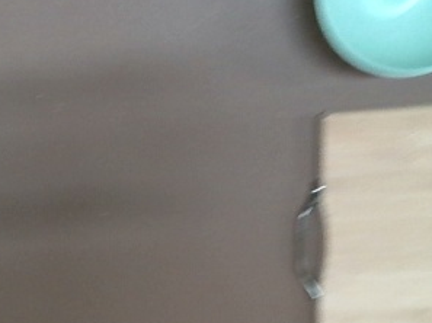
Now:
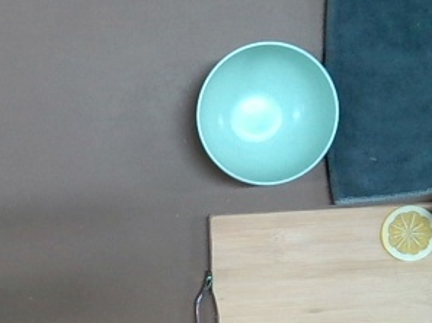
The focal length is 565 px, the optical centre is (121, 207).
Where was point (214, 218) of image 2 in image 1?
[329, 118]
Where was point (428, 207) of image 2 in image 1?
out of view
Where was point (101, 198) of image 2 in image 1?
[186, 95]
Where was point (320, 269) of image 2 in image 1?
out of view
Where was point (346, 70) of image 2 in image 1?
out of view
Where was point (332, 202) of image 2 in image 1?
out of view
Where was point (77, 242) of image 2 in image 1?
[158, 149]
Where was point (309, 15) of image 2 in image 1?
out of view
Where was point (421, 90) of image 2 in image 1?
out of view
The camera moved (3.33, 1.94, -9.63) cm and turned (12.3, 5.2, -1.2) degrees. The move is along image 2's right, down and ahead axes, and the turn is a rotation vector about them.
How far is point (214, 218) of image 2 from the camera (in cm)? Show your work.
In image 1: (329, 118)
Lens distortion: small
With the camera's turn undone = (329, 118) rotated by (-12.3, -5.2, 1.2) degrees = (271, 245)
Disparity in x = 271 − 214 = 57 px
Pixels from centre = 271 − 121 = 150 px
Depth = (focal length × move right − pixels from centre × move ahead) ÷ disparity = (565 × 3.33 − 150 × (-9.63)) ÷ 57 = (1881.45 − (-1444.5)) ÷ 57 = 3325.95 ÷ 57 = 58.3 cm
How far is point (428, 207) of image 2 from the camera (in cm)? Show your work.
In image 1: out of view, so can't triangulate
Depth ≈ 57.4 cm
